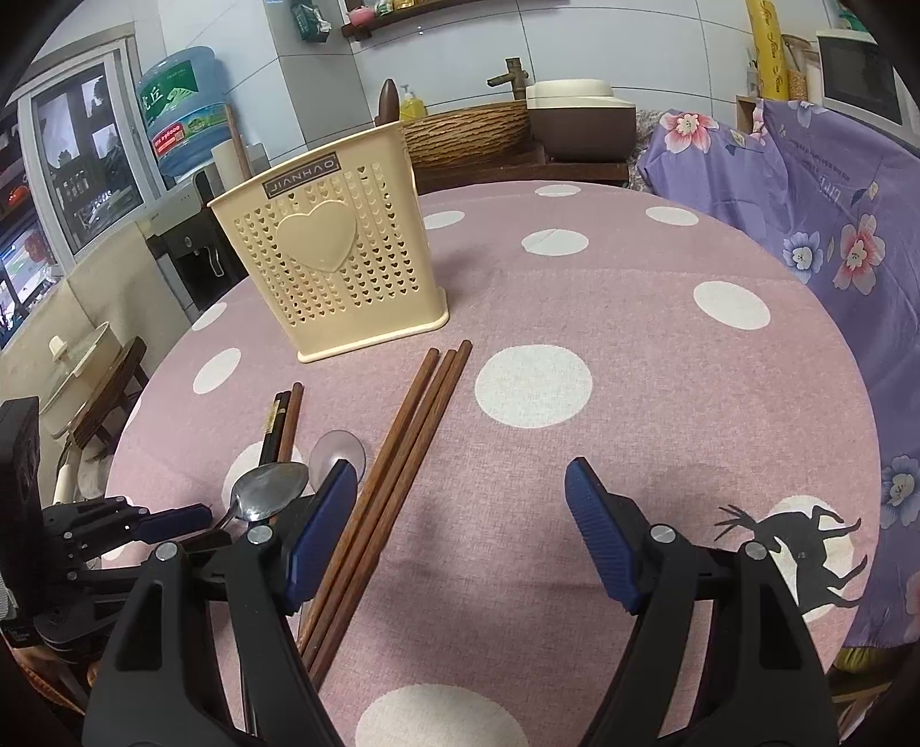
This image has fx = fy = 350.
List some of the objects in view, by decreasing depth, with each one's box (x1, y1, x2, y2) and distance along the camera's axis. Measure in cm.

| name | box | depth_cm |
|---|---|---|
| yellow soap bottle | [400, 85, 427, 121] | 92.0 |
| bronze faucet | [487, 57, 529, 100] | 75.9 |
| brown woven basin | [402, 101, 530, 168] | 66.9 |
| brown rice cooker | [527, 79, 637, 163] | 52.7 |
| brown wooden chopstick | [277, 382, 304, 462] | 22.3 |
| black chopstick | [259, 390, 291, 465] | 21.2 |
| cream plastic basket | [210, 123, 448, 363] | 20.9 |
| metal spoon | [308, 430, 366, 491] | 18.4 |
| metal spoon | [216, 462, 309, 529] | 17.3 |

